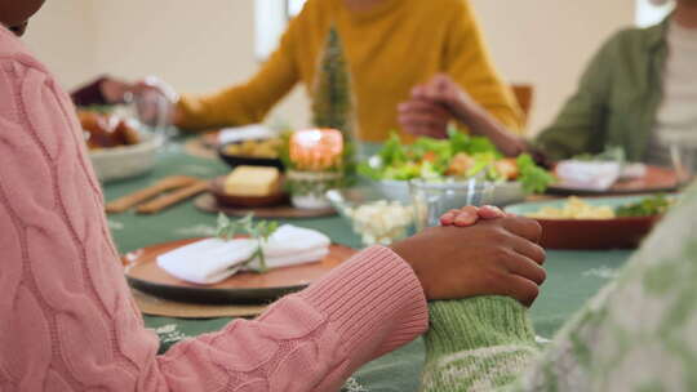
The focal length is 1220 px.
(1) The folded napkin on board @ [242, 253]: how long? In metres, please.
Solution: 0.22
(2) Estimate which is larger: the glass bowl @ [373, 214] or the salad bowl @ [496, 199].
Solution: salad bowl
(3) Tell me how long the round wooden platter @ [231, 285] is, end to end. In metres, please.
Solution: 0.28
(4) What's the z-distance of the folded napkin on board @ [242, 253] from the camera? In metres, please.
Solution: 1.55
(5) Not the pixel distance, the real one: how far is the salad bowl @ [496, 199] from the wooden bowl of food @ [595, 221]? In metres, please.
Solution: 0.28
